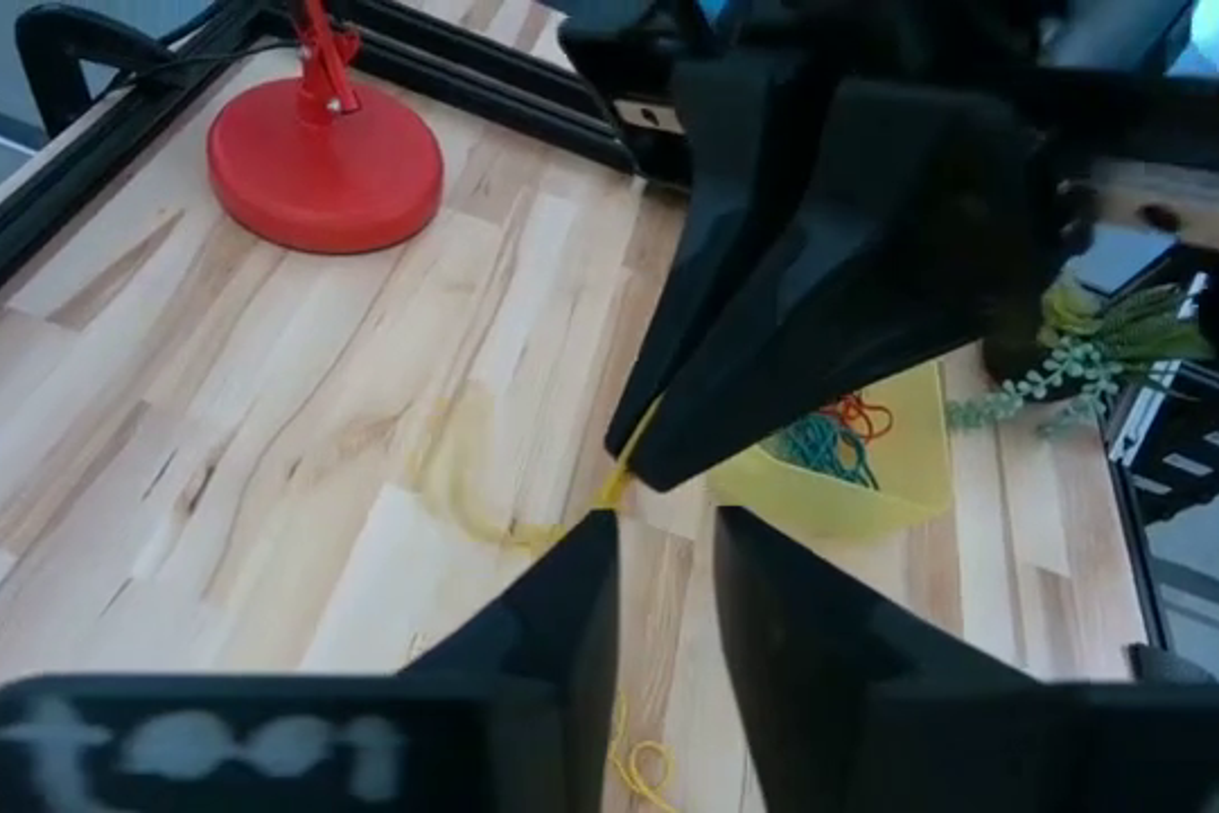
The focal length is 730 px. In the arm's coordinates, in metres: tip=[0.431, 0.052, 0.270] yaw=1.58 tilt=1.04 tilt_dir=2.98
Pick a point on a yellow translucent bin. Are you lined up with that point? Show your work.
Yellow translucent bin: at (816, 506)
Going straight down, the gripper lands: below the picture
Gap right in the picture ≈ 0.179 m
Gap up in the picture ≈ 0.165 m
Picture right, in the arm's axes = (cos(yaw), sin(yaw)) = (cos(1.58), sin(1.58)) = (-0.009, 1.000)
Picture up, in the arm's axes = (-sin(yaw), cos(yaw)) = (-1.000, -0.009)
Move = gap right × picture right + gap up × picture up = 0.179 × (-0.009, 1.000) + 0.165 × (-1.000, -0.009) = (-0.167, 0.178) m
Target = tip + move = (0.431, 0.052) + (-0.167, 0.178) = (0.264, 0.230) m
Distance to move = √((-0.167)² + 0.178²) = 0.244 m
Lined up (within 0.02 m)? 0.244 ≥ 0.02, so no
